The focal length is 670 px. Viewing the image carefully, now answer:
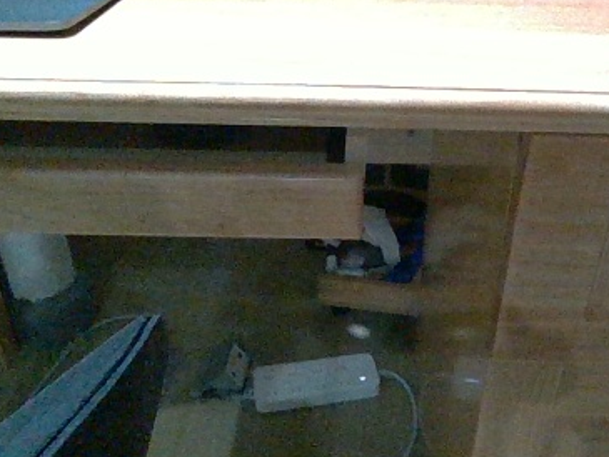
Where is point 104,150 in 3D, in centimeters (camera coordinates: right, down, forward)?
(-11.3, -4.4, 38.5)

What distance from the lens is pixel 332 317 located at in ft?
4.195

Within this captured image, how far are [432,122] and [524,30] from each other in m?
0.152

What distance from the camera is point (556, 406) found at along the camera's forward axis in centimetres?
50.9

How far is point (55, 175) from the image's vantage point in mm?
380

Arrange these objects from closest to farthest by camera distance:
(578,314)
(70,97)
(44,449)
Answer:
(44,449) < (70,97) < (578,314)

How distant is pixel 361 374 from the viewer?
3.729 ft

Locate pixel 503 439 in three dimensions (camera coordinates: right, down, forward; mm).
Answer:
(161, 171, 537)

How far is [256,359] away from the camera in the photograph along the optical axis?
120.6cm

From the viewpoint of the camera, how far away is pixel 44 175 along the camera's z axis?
0.380m

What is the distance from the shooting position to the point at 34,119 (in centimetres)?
37.0

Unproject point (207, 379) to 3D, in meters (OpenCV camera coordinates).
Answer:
(-0.162, 0.256, 1.171)

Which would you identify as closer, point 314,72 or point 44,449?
point 44,449

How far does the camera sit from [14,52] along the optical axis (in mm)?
413

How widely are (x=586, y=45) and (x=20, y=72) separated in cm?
35.6

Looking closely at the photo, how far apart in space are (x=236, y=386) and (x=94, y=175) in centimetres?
81.0

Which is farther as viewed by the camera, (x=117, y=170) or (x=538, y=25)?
(x=538, y=25)

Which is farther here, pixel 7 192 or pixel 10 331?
pixel 10 331

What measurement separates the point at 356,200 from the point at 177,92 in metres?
0.115

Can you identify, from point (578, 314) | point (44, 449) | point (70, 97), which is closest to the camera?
point (44, 449)

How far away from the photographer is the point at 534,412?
0.516m

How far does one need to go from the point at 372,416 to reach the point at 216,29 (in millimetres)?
789

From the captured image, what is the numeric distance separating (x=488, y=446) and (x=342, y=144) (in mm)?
306
